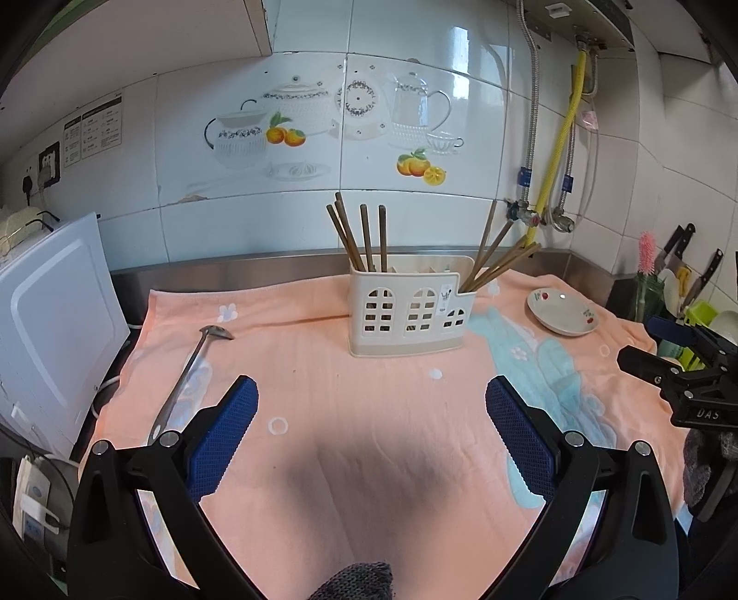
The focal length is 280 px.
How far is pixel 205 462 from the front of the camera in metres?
0.064

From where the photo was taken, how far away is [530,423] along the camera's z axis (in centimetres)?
7.5

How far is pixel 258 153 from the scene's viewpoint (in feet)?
1.288

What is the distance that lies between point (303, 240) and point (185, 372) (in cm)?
29.9

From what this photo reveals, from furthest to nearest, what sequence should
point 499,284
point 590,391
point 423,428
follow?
point 499,284
point 590,391
point 423,428

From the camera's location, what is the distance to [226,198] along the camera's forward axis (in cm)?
41.4

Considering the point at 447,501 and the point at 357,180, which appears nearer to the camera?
the point at 447,501

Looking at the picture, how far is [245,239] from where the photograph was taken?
460mm

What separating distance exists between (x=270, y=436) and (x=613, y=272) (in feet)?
2.681

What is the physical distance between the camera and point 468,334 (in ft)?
1.640

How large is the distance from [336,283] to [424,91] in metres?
0.387

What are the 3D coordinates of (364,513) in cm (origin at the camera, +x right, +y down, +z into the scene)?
(-0.8, 21.2, 22.1)

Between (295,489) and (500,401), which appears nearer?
(500,401)

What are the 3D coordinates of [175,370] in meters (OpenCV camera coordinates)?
(-0.287, 0.106, 0.333)

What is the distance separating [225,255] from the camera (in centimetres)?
46.2

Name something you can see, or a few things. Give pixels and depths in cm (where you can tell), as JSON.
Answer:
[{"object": "cream utensil caddy", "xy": [408, 314], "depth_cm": 40.4}, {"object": "white microwave", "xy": [51, 323]}, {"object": "small white dish", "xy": [563, 312], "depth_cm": 55.9}, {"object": "metal spoon", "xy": [187, 374], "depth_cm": 33.7}]

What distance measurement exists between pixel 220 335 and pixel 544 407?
509 mm

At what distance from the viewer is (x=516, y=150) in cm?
49.4
